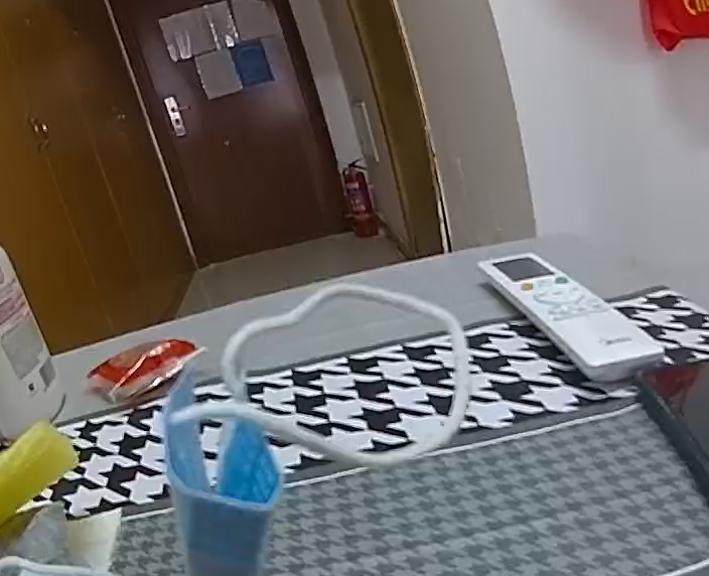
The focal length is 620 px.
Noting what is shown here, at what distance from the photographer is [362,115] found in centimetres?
332.4

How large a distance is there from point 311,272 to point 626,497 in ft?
10.104

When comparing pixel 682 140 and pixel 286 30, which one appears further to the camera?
pixel 286 30

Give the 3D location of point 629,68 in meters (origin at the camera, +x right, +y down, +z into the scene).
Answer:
(0.634, -0.528, 1.247)

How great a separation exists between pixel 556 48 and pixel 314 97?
105.61 inches

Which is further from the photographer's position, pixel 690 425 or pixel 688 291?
pixel 688 291

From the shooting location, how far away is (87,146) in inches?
93.82

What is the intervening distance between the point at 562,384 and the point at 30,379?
0.338 meters

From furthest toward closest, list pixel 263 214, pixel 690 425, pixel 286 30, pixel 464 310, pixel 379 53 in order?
pixel 263 214, pixel 286 30, pixel 379 53, pixel 464 310, pixel 690 425

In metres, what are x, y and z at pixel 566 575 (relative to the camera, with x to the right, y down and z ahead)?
(0.078, 0.093, 0.190)

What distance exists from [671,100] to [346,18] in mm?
1895

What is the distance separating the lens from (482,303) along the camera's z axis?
434mm

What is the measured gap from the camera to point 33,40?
2.039 meters

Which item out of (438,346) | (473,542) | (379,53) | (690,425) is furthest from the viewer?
(379,53)

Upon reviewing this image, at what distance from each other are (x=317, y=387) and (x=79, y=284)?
1.803 metres

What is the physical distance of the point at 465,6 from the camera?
1331mm

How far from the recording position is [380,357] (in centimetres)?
37.9

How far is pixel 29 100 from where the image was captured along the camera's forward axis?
1.872m

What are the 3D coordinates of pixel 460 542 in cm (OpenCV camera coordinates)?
(4.2, 9.2, 21.5)

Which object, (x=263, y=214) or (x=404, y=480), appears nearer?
(x=404, y=480)

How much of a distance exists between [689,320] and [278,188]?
3.639 m

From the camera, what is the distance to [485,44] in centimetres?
130.1

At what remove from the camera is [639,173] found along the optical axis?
1.320 meters
